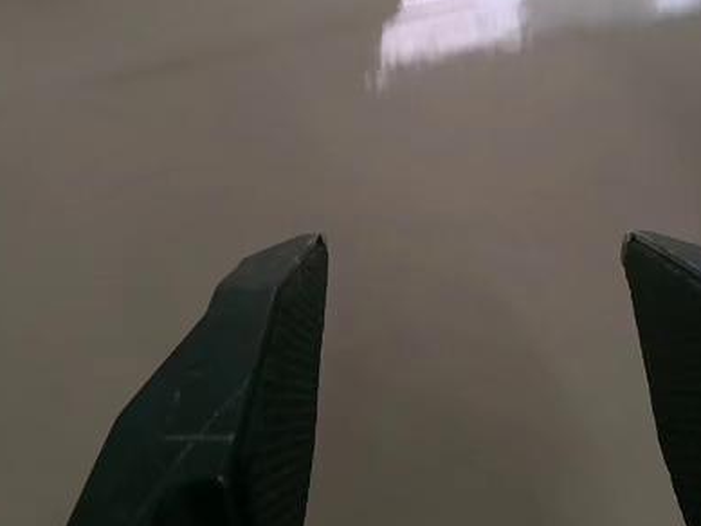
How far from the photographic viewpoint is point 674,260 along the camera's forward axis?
84 mm

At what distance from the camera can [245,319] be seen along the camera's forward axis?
7.5 centimetres

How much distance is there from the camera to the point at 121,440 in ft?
0.21

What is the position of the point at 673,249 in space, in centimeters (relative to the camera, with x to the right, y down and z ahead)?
(4.1, -0.2, 8.7)

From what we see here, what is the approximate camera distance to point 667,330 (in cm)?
8.5

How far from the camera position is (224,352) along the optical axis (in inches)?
2.79

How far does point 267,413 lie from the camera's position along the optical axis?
0.07 m

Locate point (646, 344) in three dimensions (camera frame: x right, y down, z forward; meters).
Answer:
(0.041, 0.011, 0.095)

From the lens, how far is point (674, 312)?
82mm

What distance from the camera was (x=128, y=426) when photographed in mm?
66

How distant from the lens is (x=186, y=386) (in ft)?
0.23
